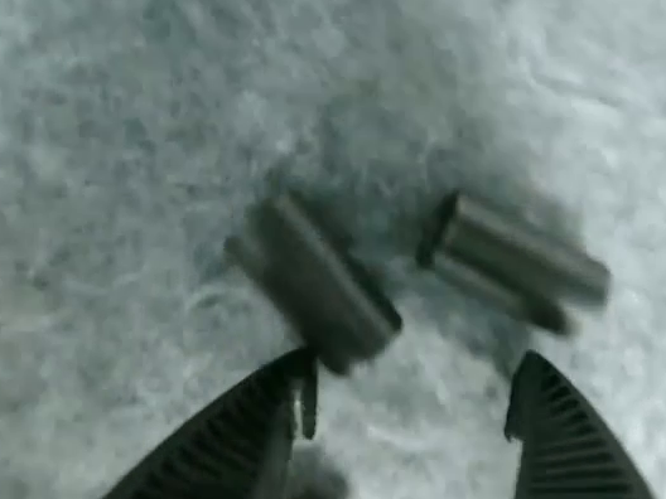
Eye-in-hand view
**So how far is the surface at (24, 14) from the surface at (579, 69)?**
~116 mm

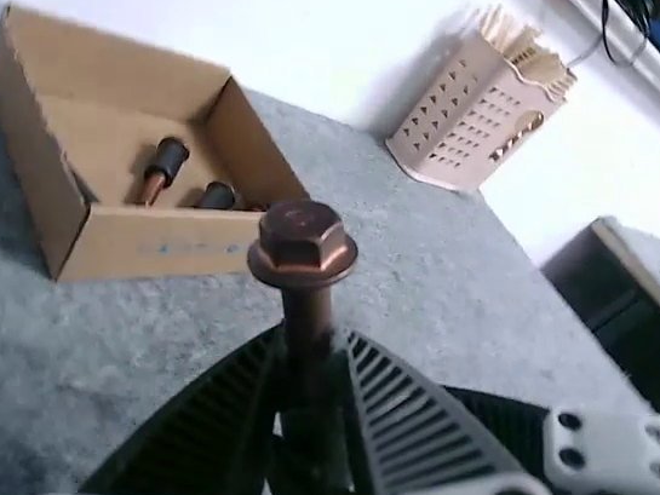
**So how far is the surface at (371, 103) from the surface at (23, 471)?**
~528 mm

